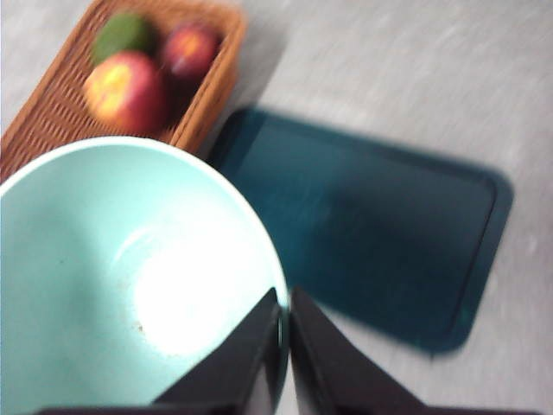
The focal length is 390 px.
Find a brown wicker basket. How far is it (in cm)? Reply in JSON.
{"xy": [53, 120], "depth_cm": 41.3}
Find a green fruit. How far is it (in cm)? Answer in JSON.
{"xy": [127, 32], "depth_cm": 38.7}
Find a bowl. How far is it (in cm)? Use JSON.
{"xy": [136, 257], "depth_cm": 17.7}
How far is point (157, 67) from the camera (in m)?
0.382
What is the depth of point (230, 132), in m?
0.395
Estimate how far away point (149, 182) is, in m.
0.153
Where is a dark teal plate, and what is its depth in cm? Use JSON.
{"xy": [386, 231], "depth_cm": 32.7}
